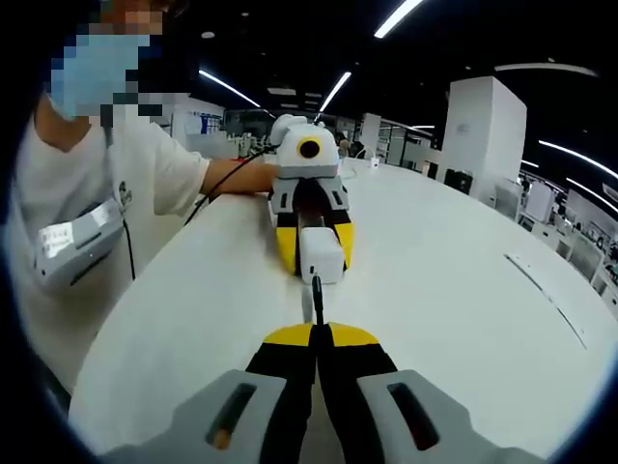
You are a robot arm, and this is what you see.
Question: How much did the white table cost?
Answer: The photo can't show what the table cost, so I can't tell.

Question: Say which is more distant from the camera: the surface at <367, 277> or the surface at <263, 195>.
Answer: the surface at <263, 195>

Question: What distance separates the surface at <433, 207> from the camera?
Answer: around 52.8 centimeters

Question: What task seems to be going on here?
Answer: Two gripper devices seem to be used together over a table to handle a small white item and a thin dark piece.

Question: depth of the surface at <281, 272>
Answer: around 19.4 centimeters

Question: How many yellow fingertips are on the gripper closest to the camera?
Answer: Two yellow fingertips.

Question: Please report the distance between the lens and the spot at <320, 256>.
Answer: around 17.2 centimeters

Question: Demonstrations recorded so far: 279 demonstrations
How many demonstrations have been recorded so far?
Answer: So far, 279 demonstrations have been recorded.

